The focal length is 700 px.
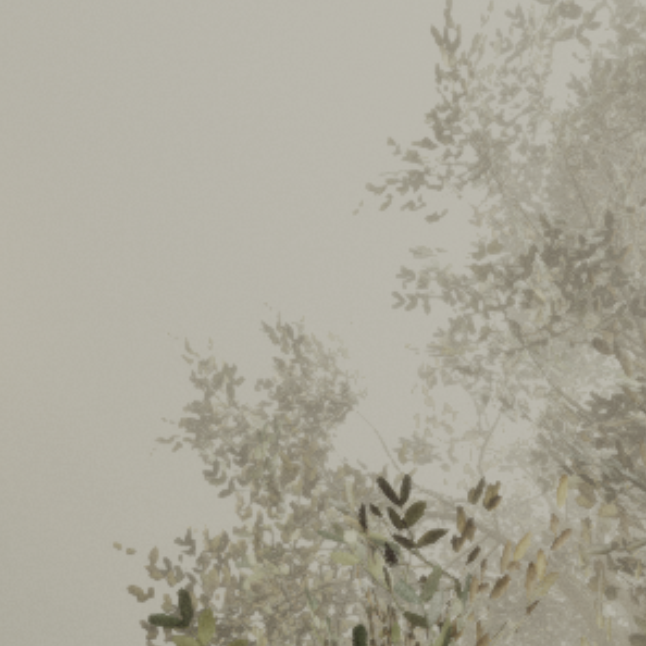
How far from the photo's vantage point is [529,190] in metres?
11.5

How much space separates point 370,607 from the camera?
13.3 feet

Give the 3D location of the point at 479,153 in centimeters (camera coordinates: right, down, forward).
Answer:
(154, -157, 681)

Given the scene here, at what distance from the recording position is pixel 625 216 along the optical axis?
6.97 meters

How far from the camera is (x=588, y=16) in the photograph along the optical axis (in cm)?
721

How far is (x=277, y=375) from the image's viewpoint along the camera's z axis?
11871 mm

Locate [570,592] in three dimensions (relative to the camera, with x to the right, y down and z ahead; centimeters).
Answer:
(317, 343, 817)

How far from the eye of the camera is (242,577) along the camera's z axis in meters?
7.31

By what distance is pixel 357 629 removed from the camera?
2.62m

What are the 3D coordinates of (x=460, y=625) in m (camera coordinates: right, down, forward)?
(0.62, 1.37, 2.93)

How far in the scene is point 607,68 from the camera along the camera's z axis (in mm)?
7277

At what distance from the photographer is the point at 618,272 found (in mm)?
5834
